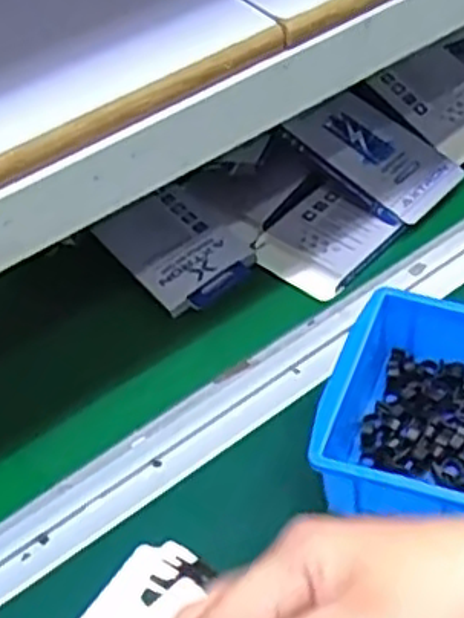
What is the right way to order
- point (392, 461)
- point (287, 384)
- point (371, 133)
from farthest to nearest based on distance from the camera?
point (371, 133) → point (287, 384) → point (392, 461)

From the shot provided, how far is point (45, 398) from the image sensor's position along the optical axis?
62.4cm

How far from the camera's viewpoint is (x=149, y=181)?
42.9 cm

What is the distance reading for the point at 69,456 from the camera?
22.17 inches

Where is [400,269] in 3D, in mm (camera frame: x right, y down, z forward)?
(123, -28, 622)

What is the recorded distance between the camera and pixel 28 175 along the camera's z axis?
39.3 centimetres

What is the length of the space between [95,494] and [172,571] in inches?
3.53

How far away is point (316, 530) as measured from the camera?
0.902 feet

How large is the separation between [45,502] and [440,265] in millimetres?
313

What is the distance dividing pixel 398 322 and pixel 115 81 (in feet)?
0.722

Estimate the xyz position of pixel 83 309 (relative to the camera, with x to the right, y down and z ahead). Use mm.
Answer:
(-104, 0, 635)

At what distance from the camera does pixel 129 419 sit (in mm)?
581

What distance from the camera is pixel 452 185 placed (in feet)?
2.150

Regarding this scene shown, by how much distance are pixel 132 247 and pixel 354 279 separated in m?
0.162

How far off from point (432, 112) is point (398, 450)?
31.0 centimetres

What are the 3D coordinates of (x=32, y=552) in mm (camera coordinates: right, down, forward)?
(-112, 139, 517)

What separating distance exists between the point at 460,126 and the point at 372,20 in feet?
0.814

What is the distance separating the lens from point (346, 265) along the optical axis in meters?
0.621

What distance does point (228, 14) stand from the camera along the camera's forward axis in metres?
0.461

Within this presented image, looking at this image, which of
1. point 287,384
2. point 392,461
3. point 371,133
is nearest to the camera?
point 392,461

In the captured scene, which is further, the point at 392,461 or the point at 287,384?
the point at 287,384
